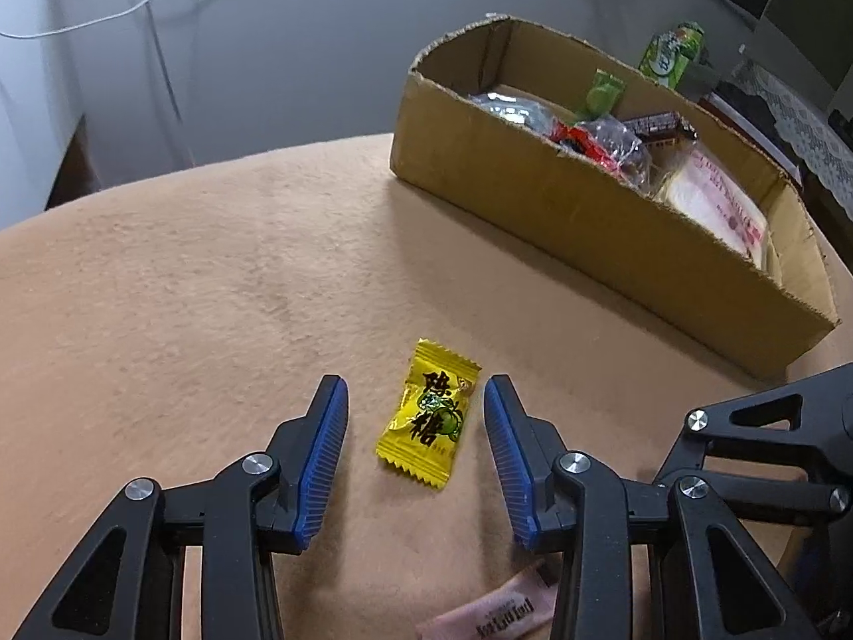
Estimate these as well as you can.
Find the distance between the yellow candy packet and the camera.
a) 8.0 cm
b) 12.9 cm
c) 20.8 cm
b)
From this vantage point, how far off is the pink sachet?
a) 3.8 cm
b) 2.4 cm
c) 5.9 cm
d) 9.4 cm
d)
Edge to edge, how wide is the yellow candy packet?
2.3 cm
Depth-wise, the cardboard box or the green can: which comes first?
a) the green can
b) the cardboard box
b)
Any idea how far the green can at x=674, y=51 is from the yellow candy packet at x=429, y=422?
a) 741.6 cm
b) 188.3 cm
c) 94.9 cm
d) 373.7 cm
c)
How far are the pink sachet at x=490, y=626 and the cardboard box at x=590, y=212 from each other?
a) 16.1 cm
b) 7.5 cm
a)
